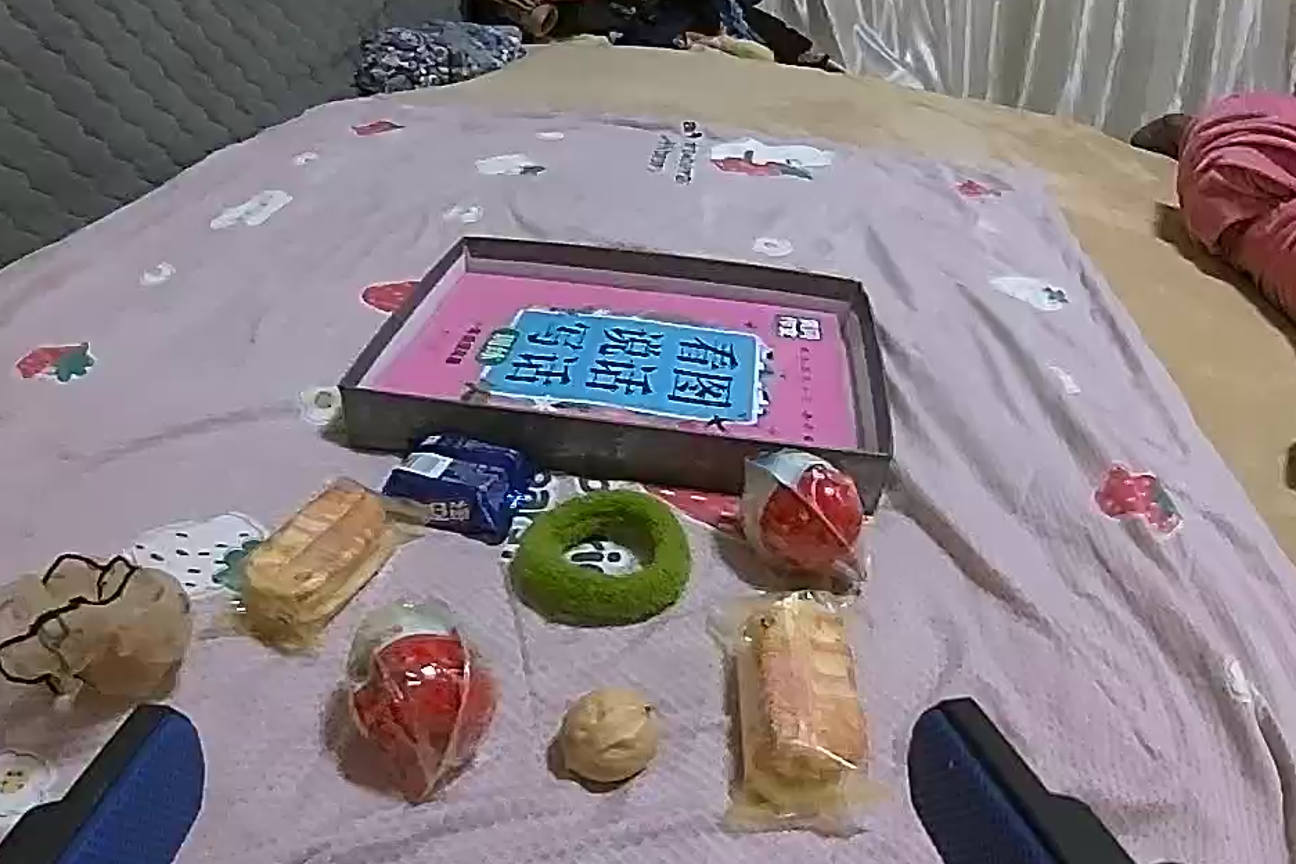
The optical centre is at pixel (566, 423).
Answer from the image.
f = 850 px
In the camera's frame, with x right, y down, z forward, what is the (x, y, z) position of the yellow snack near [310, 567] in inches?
(-4.1, 1.7, 13.4)
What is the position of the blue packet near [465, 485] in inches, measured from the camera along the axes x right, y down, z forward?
(-1.8, 0.4, 16.0)
